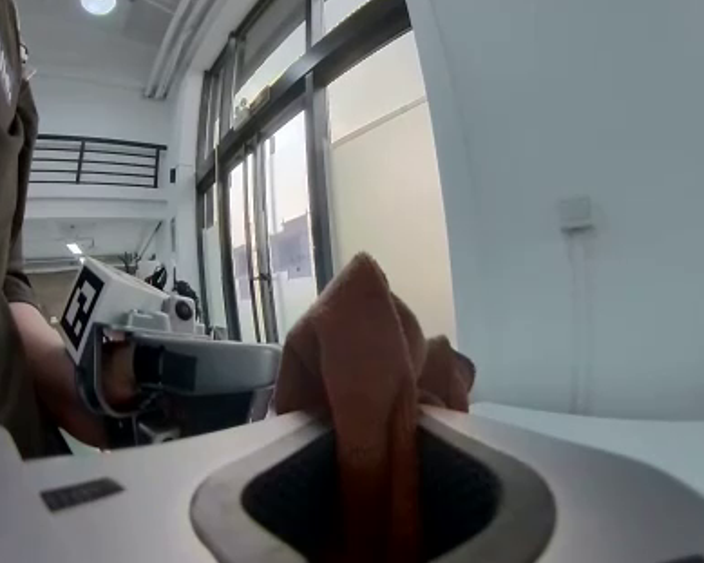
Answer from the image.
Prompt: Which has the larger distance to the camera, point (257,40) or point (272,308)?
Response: Point (257,40) is the more distant one.

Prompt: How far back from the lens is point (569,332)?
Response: Roughly 0.58 metres.

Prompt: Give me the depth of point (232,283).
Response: That's 2.66 metres.

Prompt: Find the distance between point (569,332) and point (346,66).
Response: approx 1.92 metres

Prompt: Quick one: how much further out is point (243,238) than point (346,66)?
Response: About 0.87 metres.

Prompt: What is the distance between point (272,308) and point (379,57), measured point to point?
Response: Around 1.91 metres, point to point.

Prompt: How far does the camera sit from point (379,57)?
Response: 1.34 metres or so.

